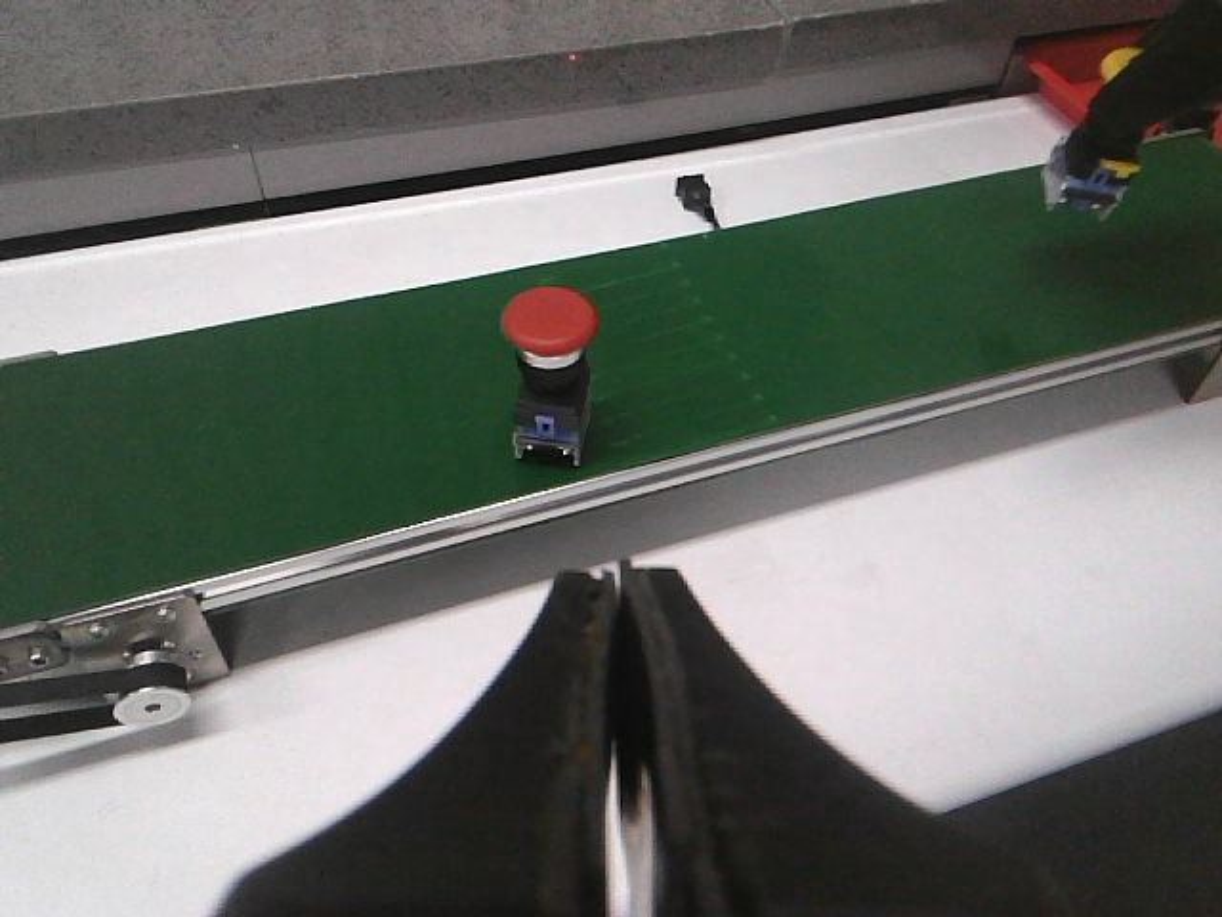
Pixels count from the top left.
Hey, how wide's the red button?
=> about 3.7 cm
